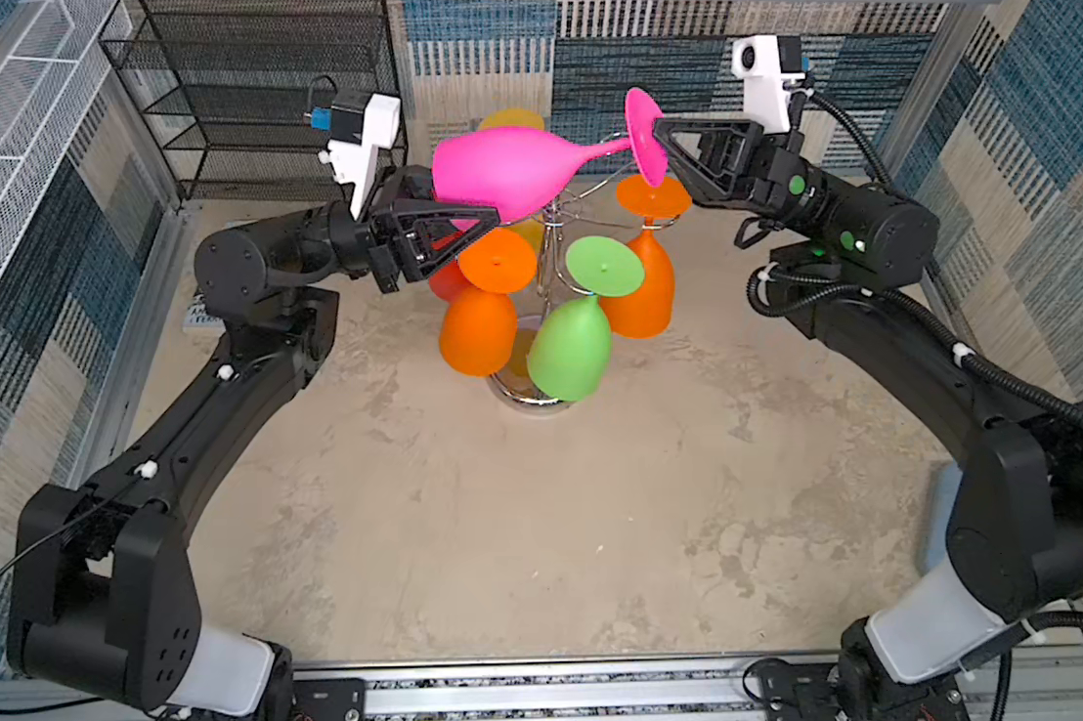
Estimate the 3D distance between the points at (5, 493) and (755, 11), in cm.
112.8
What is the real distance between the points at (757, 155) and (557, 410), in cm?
50.7
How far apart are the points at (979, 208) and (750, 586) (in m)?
0.62
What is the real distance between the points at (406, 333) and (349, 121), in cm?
56.5
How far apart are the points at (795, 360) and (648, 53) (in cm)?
48.9
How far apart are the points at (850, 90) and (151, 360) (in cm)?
111.3
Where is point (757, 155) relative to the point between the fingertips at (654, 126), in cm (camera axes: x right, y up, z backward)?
8.0, -2.3, 0.2
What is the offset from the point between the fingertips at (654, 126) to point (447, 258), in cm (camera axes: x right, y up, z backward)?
-16.2, -10.4, 0.8
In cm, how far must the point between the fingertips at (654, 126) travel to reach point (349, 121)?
23.5
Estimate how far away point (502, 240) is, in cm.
71.6
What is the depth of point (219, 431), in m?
0.51
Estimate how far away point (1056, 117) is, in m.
0.88
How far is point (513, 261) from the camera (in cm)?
70.2
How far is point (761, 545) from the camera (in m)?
0.86
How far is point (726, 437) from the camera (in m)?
0.94
